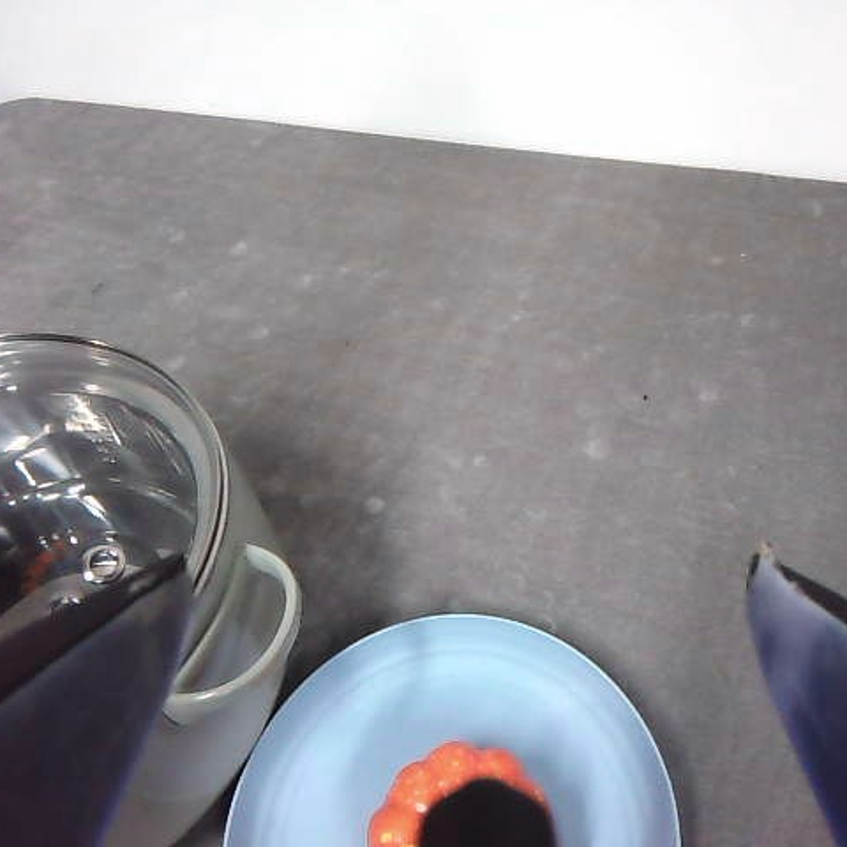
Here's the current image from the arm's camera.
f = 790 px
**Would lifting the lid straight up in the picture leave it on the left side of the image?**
yes

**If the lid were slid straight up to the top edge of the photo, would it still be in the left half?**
yes

